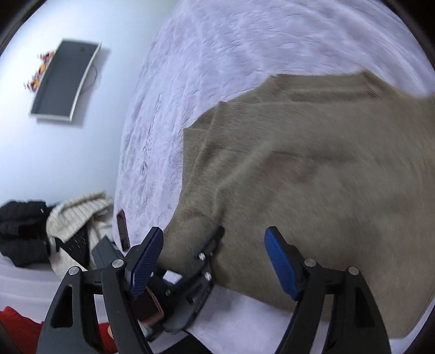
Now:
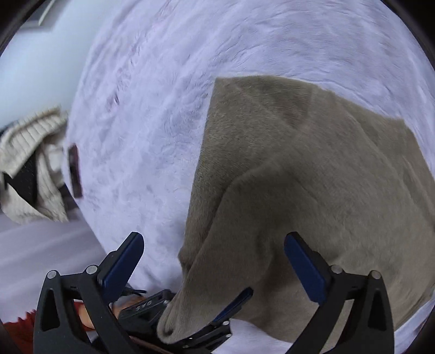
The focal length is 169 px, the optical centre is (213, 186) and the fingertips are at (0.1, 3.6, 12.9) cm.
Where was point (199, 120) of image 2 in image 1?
[183, 152]
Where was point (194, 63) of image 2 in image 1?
[175, 127]
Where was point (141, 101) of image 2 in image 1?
[158, 159]
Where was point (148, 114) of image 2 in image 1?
[162, 164]
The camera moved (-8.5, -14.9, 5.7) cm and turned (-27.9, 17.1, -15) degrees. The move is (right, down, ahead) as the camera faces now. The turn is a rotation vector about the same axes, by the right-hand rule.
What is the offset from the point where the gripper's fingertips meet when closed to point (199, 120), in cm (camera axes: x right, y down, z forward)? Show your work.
Same point in image 1: (183, 152)
Lens distortion: small
Without the rotation = (183, 152) rotated by (27.9, -17.1, 15) degrees = (136, 17)
Parallax in y = 17 - 120 = -103 px
Pixels from centre = 17 - 186 = -169 px
Depth = (focal length · move down - pixels from centre · move ahead) / parallax = (169 · (-14.9) - (-169) · 5.7) / (-103) = (-2518.1 - (-963.3)) / (-103) = -1554.8 / (-103) = 15.1 cm
Right of the camera ≈ -1.3 cm
Down from the camera ≈ -6.2 cm
Offset = (right, down, depth) - fingertips = (-1.3, -6.2, 15.1) - (0.1, 3.6, 12.9) = (-1.4, -9.8, 2.2) cm
Between the fingers? no
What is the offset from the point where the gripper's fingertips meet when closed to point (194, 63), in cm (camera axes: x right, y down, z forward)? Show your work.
Same point in image 1: (175, 127)
Lens distortion: too large to triangulate
Depth ≈ 14.4 cm
Right of the camera ≈ -2.1 cm
Down from the camera ≈ -13.0 cm
Offset = (right, down, depth) - fingertips = (-2.1, -13.0, 14.4) - (0.1, 3.6, 12.9) = (-2.2, -16.6, 1.5) cm
Between the fingers? no
